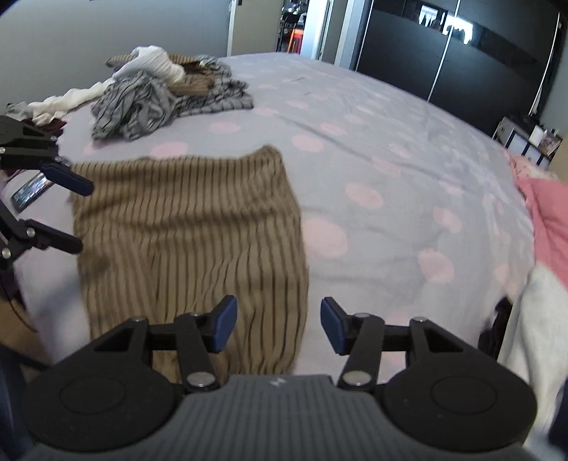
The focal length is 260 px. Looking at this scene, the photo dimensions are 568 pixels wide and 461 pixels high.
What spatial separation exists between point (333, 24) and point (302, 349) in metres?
4.16

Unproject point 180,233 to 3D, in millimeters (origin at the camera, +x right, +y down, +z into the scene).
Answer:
(-127, -7, 324)

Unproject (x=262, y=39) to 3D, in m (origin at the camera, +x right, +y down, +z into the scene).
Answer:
(-0.171, -2.024, 2.132)

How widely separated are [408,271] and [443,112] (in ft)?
4.30

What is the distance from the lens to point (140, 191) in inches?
14.09

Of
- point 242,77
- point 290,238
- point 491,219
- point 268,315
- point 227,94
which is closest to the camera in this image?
point 268,315

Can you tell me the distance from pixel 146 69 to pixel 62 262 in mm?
487

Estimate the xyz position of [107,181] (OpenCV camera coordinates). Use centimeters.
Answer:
(-25.7, -8.7, 33.1)

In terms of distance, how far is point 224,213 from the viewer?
33.5 centimetres

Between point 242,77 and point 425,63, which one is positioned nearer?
point 242,77

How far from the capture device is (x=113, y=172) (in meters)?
0.33

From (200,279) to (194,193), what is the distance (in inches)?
5.91

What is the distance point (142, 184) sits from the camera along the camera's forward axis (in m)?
0.36

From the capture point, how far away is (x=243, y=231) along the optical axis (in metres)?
0.33

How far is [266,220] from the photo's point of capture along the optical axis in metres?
0.33

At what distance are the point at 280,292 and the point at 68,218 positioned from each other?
367 mm

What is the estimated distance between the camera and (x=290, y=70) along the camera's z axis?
1092 mm

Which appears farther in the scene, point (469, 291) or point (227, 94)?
point (227, 94)

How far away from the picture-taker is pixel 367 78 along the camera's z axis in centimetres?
128.4

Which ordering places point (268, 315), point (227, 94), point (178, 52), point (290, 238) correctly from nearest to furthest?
1. point (268, 315)
2. point (290, 238)
3. point (227, 94)
4. point (178, 52)

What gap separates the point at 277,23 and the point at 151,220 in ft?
9.53

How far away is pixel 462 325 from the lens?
11.79 inches

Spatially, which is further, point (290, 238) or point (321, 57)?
point (321, 57)
